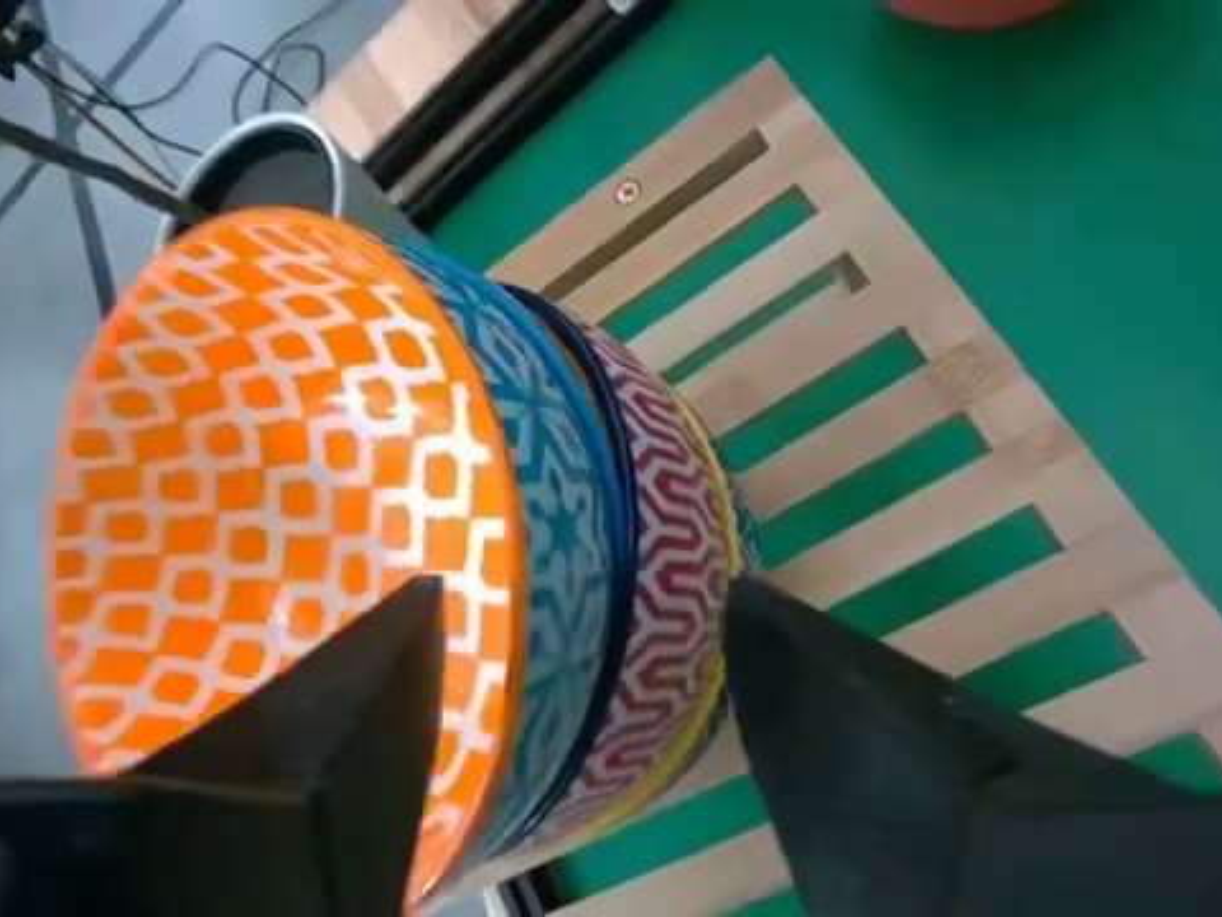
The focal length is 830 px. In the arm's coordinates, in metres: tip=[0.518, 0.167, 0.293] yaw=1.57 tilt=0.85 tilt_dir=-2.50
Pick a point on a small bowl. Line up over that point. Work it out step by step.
Small bowl: at (683, 548)
Spot straight below the gripper: (709, 635)
Error right in the image ≈ -0.003 m
Error up in the image ≈ 0.015 m
Image right, in the arm's axes = (cos(yaw), sin(yaw)) = (cos(1.57), sin(1.57)) = (0.001, 1.000)
Image up, in the arm's axes = (-sin(yaw), cos(yaw)) = (-1.000, 0.001)
Move = error right · image right + error up · image up = -0.003 · (0.001, 1.000) + 0.015 · (-1.000, 0.001) = (-0.015, -0.003) m
Goal = tip + move = (0.518, 0.167) + (-0.015, -0.003) = (0.503, 0.164) m
Length of the move = √((-0.015)² + (-0.003)²) = 0.015 m
Already lined up (within 0.02 m)? 0.015 < 0.02, so yes
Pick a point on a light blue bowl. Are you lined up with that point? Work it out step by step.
Light blue bowl: at (540, 396)
Spot straight below the gripper: (709, 635)
Error right in the image ≈ -0.008 m
Error up in the image ≈ 0.033 m
Image right, in the arm's axes = (cos(yaw), sin(yaw)) = (cos(1.57), sin(1.57)) = (0.001, 1.000)
Image up, in the arm's axes = (-sin(yaw), cos(yaw)) = (-1.000, 0.001)
Move = error right · image right + error up · image up = -0.008 · (0.001, 1.000) + 0.033 · (-1.000, 0.001) = (-0.033, -0.008) m
Goal = tip + move = (0.518, 0.167) + (-0.033, -0.008) = (0.485, 0.159) m
Length of the move = √((-0.033)² + (-0.008)²) = 0.034 m
Lined up (within 0.02 m)? 0.034 ≥ 0.02, so no
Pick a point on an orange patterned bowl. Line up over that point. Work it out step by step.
Orange patterned bowl: at (286, 475)
Spot straight below the gripper: (709, 635)
Error right in the image ≈ -0.089 m
Error up in the image ≈ 0.039 m
Image right, in the arm's axes = (cos(yaw), sin(yaw)) = (cos(1.57), sin(1.57)) = (0.001, 1.000)
Image up, in the arm's axes = (-sin(yaw), cos(yaw)) = (-1.000, 0.001)
Move = error right · image right + error up · image up = -0.089 · (0.001, 1.000) + 0.039 · (-1.000, 0.001) = (-0.039, -0.089) m
Goal = tip + move = (0.518, 0.167) + (-0.039, -0.089) = (0.479, 0.078) m
Length of the move = √((-0.039)² + (-0.089)²) = 0.097 m
Already lined up (within 0.02 m)? 0.097 ≥ 0.02, so no
